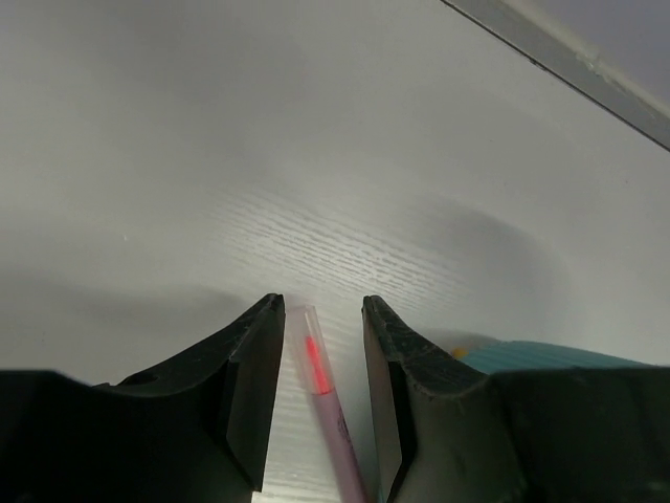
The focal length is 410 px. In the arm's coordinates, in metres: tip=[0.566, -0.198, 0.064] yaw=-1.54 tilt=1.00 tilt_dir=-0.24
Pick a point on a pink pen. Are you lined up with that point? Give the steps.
Pink pen: at (304, 330)
Where the gripper would land if lowered vertically: (291, 298)
Error right in the picture ≈ 0.007 m
Error up in the picture ≈ -0.015 m
Picture right, in the arm's axes = (cos(yaw), sin(yaw)) = (cos(-1.54), sin(-1.54)) = (0.031, -1.000)
Picture up, in the arm's axes = (-sin(yaw), cos(yaw)) = (1.000, 0.031)
Move = error right · picture right + error up · picture up = 0.007 · (0.031, -1.000) + (-0.015) · (1.000, 0.031) = (-0.015, -0.007) m
Target = tip + move = (0.566, -0.198) + (-0.015, -0.007) = (0.551, -0.205) m
Distance to move = √((-0.015)² + (-0.007)²) = 0.017 m
Lined up (within 0.02 m)? 0.017 < 0.02, so yes
